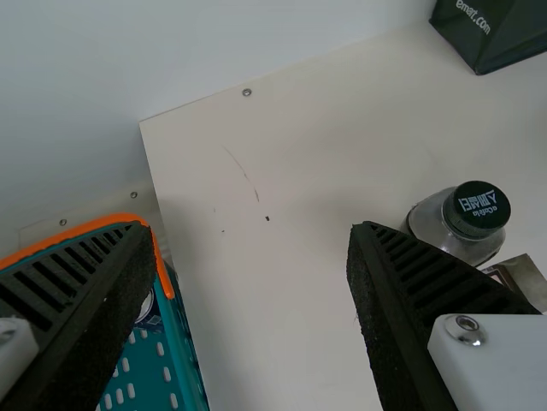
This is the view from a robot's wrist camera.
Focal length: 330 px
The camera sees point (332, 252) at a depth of 15.5 in.
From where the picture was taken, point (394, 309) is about 3.1 in away.
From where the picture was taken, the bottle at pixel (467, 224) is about 8.9 in away.
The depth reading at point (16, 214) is 22.6 in.
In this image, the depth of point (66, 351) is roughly 2.6 in.
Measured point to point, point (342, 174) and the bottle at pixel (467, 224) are 8.6 in apart.
